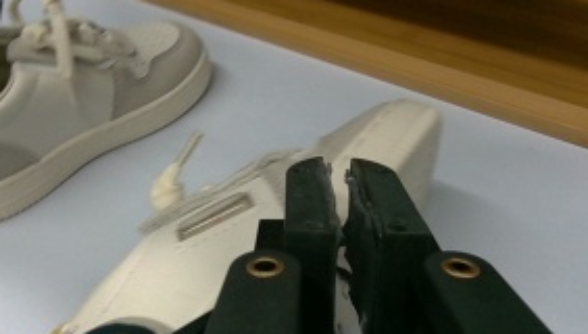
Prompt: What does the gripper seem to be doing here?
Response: It seems to be reaching for or handling a shoe.

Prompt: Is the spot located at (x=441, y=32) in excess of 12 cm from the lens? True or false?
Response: True.

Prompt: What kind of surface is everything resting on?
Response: A smooth, pale bluish-white surface with a wooden edge or board behind it.

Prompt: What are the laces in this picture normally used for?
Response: Fastening footwear snugly

